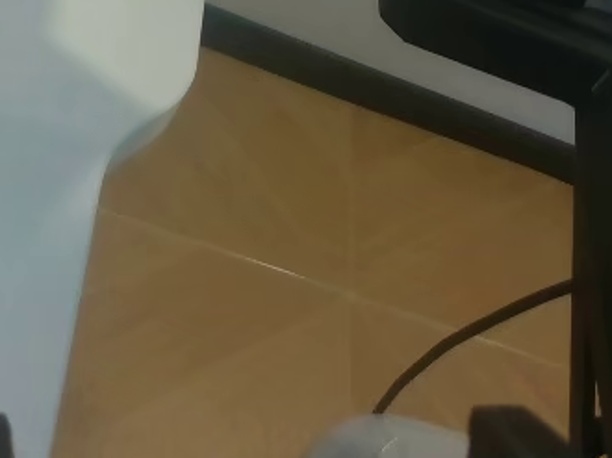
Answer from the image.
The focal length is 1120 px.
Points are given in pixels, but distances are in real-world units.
The distance from the spot at pixel column 249, row 49 to the spot at pixel column 364, row 447 is 0.9 metres.
Seen from the camera, the spot at pixel column 373, row 167 lies at a depth of 1.4 metres.
In this image, the depth of the spot at pixel column 507, row 230 is roughly 1.4 metres.
Between the spot at pixel column 462, row 277 and the spot at pixel column 125, row 399, the one more in the foreground is the spot at pixel column 125, row 399.
Straight-line distance, the spot at pixel column 599, row 123 to the spot at pixel column 373, row 167: 1.0 metres.
Of the spot at pixel column 249, row 49 and the spot at pixel column 599, row 123, the shallower in depth is the spot at pixel column 599, row 123.
Measured from the camera, the spot at pixel column 364, row 447 is 0.5 metres away.
Taking depth into account, the spot at pixel column 125, row 399 and the spot at pixel column 462, row 277 are 0.5 metres apart.
